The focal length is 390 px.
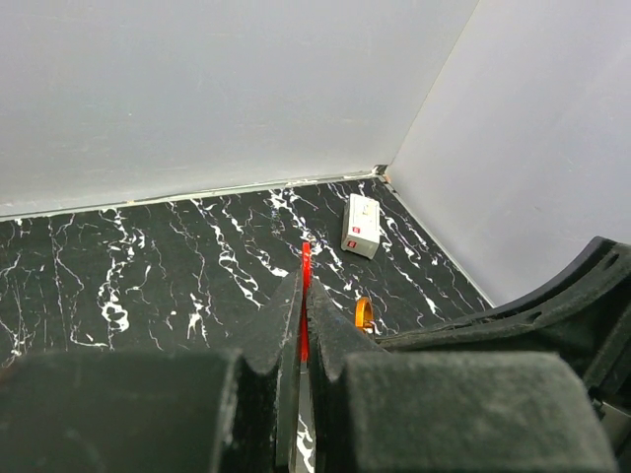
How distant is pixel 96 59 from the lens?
0.443m

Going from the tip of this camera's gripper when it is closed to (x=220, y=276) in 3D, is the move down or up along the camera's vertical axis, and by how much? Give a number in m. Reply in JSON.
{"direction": "down", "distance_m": 0.031}

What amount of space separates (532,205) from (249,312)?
1.507 feet

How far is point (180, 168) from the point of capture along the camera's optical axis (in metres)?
0.597

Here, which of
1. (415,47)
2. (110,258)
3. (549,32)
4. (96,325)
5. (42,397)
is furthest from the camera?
(415,47)

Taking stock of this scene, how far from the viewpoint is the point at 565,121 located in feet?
1.773

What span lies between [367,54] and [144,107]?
35.3 cm

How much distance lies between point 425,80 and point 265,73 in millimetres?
323

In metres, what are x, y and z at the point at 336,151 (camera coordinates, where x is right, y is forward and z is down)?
(0.055, 0.751, -0.171)

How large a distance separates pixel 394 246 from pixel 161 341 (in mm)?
406

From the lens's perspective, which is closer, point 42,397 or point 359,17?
point 42,397

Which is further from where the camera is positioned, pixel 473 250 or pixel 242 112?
pixel 473 250

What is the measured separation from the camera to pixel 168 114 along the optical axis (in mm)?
531

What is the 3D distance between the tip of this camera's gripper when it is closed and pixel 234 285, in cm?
38.3

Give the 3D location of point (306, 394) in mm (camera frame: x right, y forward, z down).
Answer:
(-3, 439, 177)

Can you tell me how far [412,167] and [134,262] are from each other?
0.568 metres

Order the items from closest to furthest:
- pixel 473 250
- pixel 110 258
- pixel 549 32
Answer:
1. pixel 110 258
2. pixel 549 32
3. pixel 473 250

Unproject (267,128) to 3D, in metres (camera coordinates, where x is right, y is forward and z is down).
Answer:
(-0.067, 0.633, -0.181)

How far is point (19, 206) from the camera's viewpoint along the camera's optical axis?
0.502m

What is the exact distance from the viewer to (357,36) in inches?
23.14

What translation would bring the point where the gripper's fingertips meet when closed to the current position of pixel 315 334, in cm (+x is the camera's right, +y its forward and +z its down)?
(0.4, -5.8, 0.4)

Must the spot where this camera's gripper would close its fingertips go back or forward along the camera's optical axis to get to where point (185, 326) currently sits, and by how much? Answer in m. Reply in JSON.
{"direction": "forward", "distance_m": 0.306}

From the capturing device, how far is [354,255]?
2.045 feet

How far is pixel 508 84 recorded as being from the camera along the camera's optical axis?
60.4cm

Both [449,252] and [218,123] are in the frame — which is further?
[449,252]

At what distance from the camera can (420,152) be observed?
2.562 feet

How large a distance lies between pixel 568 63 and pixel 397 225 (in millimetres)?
346
